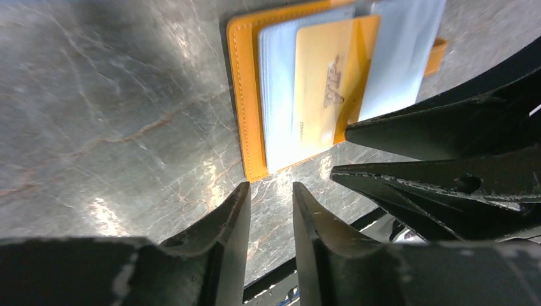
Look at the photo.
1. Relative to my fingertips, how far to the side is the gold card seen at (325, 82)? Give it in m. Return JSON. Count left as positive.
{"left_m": -0.031}
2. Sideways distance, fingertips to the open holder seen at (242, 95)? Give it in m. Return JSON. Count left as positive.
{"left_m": 0.015}
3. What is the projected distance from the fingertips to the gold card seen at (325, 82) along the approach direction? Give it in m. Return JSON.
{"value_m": 0.053}
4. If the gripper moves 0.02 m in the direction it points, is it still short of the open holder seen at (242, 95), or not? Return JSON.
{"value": true}
